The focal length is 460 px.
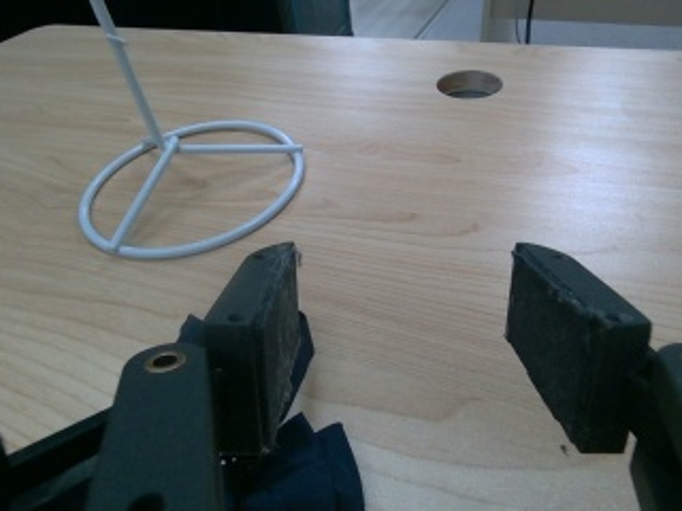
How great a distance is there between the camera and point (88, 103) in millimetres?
406

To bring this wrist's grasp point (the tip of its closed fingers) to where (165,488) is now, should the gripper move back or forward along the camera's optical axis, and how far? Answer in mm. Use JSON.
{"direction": "back", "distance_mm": 63}

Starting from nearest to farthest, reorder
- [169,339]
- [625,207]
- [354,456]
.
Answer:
[354,456] → [169,339] → [625,207]

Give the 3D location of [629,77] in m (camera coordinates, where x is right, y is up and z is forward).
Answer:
(0.213, 0.131, 0.327)

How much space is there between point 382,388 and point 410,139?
0.592 ft

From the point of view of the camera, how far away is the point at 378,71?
1.255ft

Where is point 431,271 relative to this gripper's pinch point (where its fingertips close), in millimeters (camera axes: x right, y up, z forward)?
(28, -1, 105)

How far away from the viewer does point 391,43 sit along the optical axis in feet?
1.384

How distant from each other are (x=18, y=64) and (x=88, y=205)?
1.067ft

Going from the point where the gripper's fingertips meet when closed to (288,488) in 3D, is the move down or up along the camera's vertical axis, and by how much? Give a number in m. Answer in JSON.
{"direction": "down", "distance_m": 0.067}

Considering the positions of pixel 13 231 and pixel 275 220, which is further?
pixel 13 231

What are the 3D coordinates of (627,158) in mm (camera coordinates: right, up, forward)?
(167, 57, 259)

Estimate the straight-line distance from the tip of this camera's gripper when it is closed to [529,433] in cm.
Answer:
8.8

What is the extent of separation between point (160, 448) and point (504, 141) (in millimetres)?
281

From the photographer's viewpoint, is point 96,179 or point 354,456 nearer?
point 354,456

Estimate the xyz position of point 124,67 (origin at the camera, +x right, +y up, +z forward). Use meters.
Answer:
(-0.111, 0.097, 0.244)

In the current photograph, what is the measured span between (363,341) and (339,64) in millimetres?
289

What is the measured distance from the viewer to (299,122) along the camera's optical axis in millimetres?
335

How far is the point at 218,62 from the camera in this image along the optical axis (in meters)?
0.438

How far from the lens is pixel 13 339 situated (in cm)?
22.2

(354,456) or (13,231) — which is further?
(13,231)

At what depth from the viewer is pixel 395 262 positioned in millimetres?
225

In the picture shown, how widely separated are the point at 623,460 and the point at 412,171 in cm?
18.2

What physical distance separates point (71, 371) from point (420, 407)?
0.487ft

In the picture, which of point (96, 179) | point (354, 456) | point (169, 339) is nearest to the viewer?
point (354, 456)

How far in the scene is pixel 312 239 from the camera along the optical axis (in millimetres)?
244

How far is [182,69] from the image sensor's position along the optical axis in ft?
1.433
